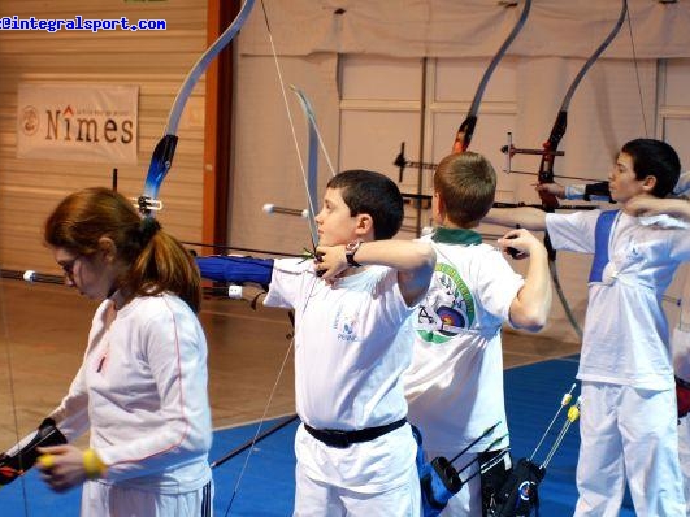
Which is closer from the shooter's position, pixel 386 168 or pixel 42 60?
pixel 386 168

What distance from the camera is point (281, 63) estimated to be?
10.1 meters

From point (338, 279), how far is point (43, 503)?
2.08m

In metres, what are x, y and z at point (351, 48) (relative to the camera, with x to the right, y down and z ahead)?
(0.05, -1.71, 9.67)

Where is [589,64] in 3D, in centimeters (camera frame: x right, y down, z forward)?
(136, -108, 661)

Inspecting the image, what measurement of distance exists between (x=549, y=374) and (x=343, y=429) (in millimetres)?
4896

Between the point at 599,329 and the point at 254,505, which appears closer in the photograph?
the point at 599,329

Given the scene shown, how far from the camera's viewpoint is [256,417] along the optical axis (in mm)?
5889

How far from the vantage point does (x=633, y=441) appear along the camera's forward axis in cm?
351

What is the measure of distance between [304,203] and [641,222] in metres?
6.88

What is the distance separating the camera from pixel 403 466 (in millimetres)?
2575

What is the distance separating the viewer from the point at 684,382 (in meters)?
3.99

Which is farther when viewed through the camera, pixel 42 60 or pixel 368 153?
pixel 42 60

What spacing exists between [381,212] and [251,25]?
797 centimetres

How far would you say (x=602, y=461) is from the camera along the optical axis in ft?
11.8

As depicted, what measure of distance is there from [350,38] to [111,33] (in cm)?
294

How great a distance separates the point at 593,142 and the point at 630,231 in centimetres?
510

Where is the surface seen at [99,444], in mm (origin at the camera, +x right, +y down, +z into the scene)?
(-439, 334, 2118)

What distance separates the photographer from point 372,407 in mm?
2535

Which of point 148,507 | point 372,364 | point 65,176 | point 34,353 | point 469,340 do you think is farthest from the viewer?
point 65,176

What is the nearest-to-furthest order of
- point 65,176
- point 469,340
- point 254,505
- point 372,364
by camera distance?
point 372,364
point 469,340
point 254,505
point 65,176

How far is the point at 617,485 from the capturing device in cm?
360

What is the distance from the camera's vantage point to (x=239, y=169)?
10560 millimetres
